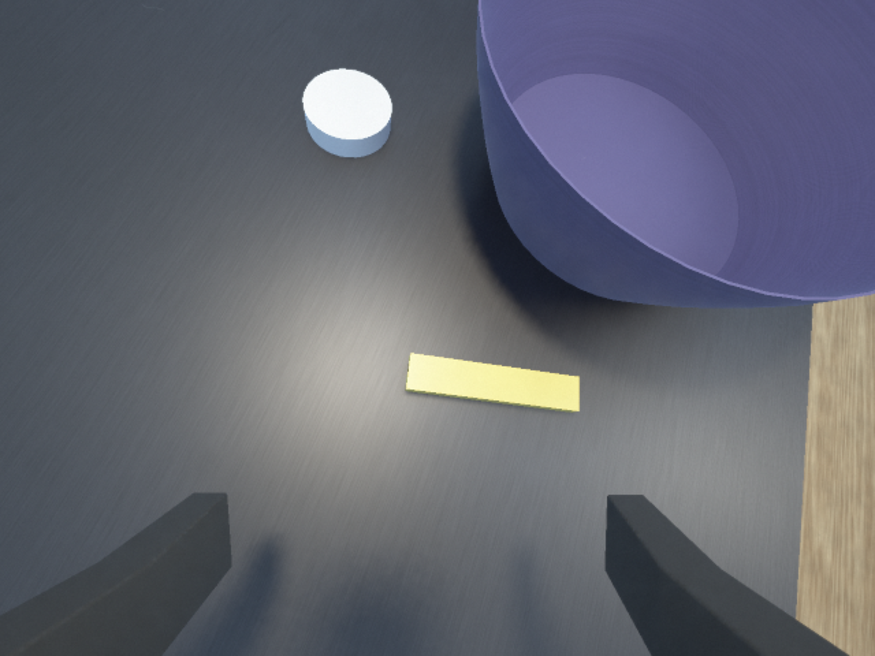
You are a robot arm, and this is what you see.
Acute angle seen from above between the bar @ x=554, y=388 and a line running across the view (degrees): 6
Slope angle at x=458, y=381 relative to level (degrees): 0
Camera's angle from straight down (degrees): 19
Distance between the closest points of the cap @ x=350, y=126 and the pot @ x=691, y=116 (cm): 5.8
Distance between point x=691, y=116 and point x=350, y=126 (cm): 25.2
